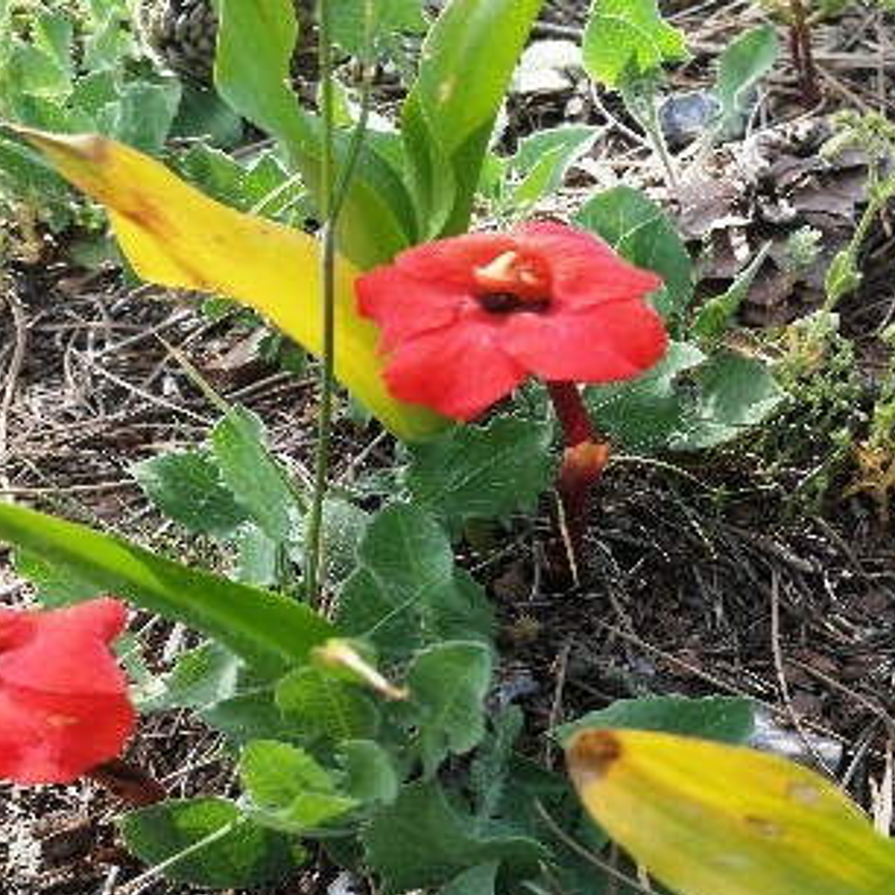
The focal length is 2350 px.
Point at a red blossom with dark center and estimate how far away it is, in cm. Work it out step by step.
Position in the image: (507, 317)
Endpoints: (367, 317), (650, 308)
Size in the image = √((650 - 367)² + (317 - 308)²) = 283 px
Physical size ≈ 4.4 cm
Depth = focal length · physical size / size in the image = 2350 · 4.4 / 283 = 36.5 cm
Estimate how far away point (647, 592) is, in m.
0.431
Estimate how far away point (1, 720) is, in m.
0.331
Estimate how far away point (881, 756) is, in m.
0.408
